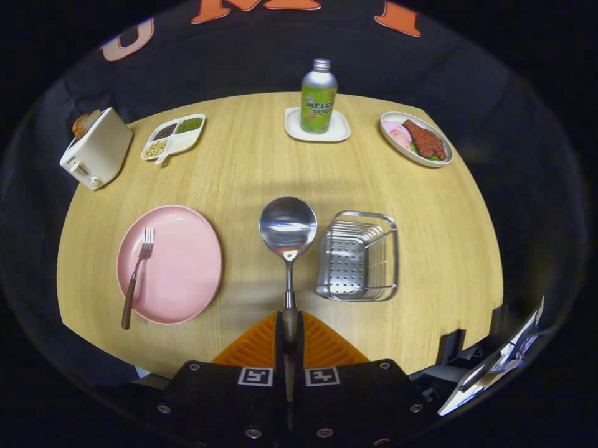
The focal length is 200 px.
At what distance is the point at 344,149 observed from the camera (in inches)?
15.36

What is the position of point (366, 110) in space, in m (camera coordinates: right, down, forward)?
(0.194, -0.370, 0.471)

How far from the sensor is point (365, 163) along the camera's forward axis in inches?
14.77

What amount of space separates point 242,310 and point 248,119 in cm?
47.9

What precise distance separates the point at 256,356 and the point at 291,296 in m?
0.07

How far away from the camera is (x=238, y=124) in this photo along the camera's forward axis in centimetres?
42.5

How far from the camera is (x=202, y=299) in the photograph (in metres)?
0.25

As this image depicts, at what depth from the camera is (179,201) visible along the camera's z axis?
0.33 metres

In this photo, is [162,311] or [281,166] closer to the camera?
[162,311]

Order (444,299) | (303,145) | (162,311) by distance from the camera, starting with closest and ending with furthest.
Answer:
(162,311) < (444,299) < (303,145)

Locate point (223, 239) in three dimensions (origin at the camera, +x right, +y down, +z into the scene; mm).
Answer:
(-118, 28, 302)

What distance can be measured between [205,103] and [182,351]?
0.73 m

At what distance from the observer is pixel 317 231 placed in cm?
31.0

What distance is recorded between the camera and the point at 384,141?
0.41 meters

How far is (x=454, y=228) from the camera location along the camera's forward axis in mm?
321

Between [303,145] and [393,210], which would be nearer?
[393,210]

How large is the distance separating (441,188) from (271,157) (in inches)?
14.29
